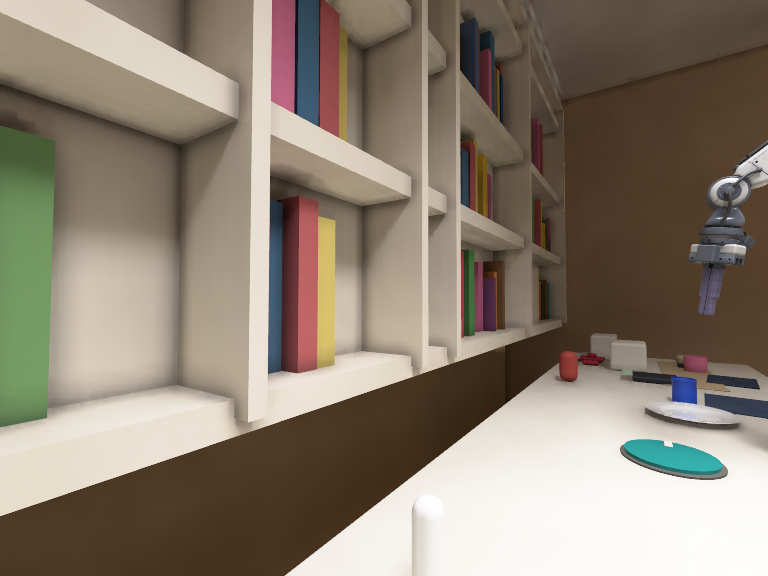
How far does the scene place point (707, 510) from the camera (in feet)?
2.03

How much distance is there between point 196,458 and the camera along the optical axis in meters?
0.96

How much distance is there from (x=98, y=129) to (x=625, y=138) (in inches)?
126.67

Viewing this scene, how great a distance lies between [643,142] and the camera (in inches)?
104.96

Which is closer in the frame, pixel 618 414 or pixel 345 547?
pixel 345 547

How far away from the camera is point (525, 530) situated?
1.852ft

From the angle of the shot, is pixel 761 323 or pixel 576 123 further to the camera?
pixel 576 123

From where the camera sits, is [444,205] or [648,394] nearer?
[444,205]

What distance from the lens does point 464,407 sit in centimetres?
242.8

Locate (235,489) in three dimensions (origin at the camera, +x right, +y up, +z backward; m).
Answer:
(-0.419, -0.569, -1.053)

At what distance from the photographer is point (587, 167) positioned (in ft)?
9.39

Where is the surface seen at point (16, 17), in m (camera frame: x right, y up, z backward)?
(-0.324, 0.238, -0.329)

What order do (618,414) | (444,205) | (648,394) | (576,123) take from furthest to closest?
1. (576,123)
2. (648,394)
3. (618,414)
4. (444,205)

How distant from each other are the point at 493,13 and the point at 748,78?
2.03 metres

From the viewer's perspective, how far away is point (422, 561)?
1.300 feet

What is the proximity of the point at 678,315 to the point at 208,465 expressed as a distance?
2.92 metres

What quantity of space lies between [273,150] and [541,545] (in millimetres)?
724

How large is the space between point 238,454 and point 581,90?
3.27 meters

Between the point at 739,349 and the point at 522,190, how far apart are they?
188.0cm

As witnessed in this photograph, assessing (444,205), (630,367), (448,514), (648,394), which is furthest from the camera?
(630,367)

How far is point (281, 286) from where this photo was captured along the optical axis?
0.70 meters

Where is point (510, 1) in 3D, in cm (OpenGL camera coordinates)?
(56.9, 128.8, -167.7)

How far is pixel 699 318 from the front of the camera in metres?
2.47
